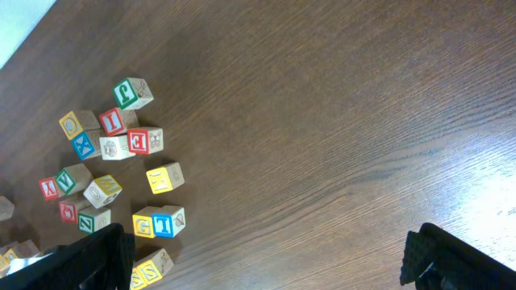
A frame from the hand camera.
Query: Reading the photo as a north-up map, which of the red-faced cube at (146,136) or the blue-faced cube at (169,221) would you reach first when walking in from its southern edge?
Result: the blue-faced cube
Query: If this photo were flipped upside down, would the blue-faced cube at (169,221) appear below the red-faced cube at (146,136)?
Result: no
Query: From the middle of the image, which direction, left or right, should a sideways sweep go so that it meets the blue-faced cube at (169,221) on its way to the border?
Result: left
